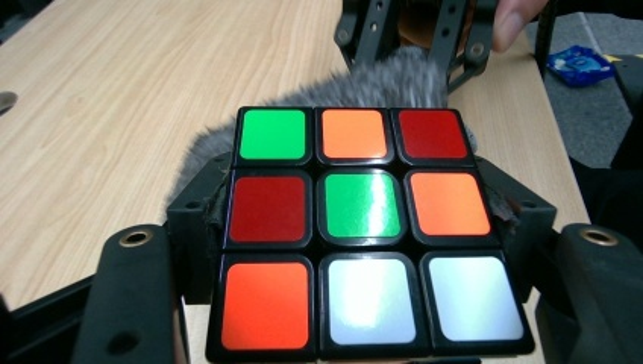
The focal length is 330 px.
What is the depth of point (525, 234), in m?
0.071
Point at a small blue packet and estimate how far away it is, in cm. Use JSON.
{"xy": [581, 64], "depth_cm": 121.0}
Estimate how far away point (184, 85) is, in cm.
31.6
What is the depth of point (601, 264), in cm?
5.7
